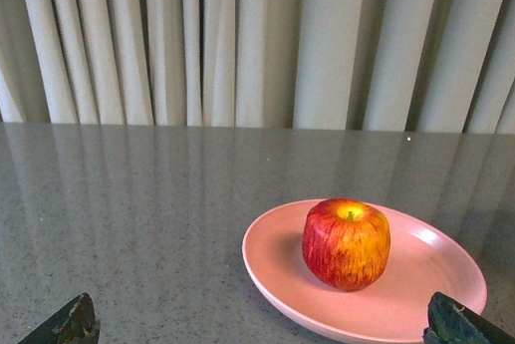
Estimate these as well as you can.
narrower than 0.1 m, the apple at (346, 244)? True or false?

True

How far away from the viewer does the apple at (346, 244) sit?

0.295 m

